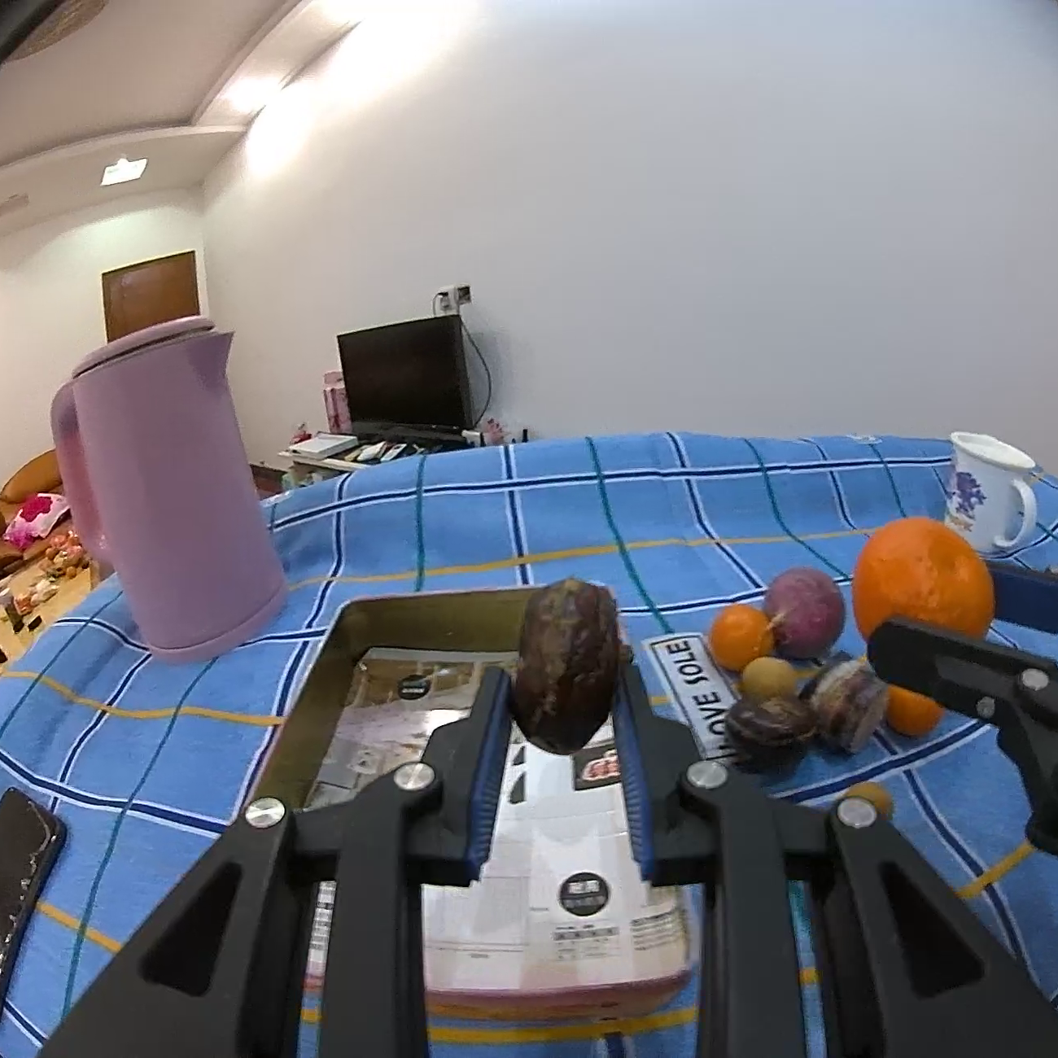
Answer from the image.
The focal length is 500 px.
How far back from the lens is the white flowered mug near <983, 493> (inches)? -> about 13.2 in
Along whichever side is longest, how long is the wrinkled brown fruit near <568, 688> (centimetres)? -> about 3.9 cm
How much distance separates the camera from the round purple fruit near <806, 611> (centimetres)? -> about 24.3 cm
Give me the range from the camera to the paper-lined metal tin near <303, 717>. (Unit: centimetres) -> about 19.3 cm
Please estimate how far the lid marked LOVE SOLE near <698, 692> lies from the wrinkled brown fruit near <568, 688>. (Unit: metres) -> about 0.171 m
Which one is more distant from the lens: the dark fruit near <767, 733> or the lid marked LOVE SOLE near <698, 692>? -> the lid marked LOVE SOLE
